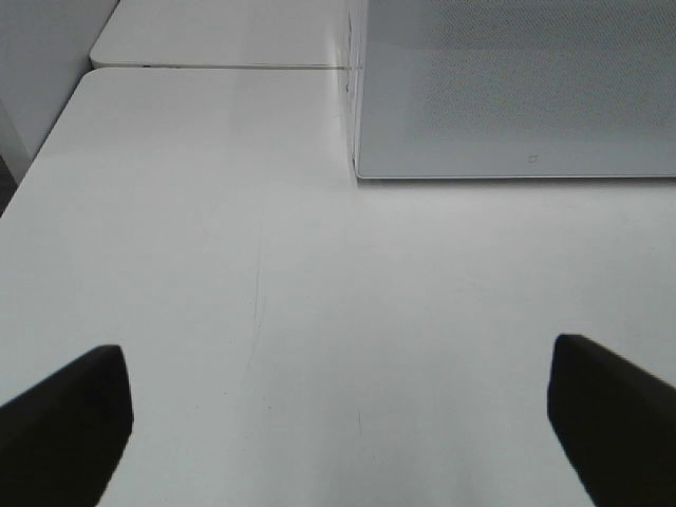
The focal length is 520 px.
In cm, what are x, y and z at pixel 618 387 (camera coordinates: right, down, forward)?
(5.1, 2.8, 9.5)

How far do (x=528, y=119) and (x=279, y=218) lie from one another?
259mm

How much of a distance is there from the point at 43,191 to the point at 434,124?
1.323ft

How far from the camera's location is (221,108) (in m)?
0.647

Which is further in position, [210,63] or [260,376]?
[210,63]

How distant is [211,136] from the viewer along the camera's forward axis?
2.001 ft

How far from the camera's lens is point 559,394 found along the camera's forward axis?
0.117 m

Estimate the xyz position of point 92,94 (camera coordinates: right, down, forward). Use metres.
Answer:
(-0.307, -0.172, 0.664)

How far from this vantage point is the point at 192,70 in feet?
2.311

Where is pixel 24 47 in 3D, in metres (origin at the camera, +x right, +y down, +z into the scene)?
(-0.333, -0.196, 0.562)

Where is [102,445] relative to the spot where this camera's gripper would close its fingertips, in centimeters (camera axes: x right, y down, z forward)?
(-4.7, 1.2, -1.4)

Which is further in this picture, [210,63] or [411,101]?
[210,63]

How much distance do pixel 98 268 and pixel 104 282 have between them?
0.058ft

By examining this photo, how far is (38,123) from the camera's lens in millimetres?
588

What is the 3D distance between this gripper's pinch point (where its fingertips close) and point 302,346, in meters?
0.312

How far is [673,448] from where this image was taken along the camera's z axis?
0.082 meters

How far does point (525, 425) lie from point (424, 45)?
1.009 ft

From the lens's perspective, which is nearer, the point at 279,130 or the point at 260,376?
the point at 260,376

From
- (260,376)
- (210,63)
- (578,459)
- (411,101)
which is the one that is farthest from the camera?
(210,63)

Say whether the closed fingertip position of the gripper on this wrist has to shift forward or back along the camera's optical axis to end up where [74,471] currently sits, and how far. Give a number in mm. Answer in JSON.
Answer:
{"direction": "back", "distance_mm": 24}

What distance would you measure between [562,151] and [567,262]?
0.392ft

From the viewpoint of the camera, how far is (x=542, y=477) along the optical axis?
358 mm

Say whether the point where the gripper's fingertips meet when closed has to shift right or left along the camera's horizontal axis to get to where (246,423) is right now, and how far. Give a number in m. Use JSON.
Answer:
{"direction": "left", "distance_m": 0.065}

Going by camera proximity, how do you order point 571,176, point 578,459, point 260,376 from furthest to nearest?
point 571,176 > point 260,376 > point 578,459

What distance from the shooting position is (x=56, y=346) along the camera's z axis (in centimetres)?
42.2

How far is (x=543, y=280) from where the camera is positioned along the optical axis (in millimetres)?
472

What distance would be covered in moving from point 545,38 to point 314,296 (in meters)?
0.293
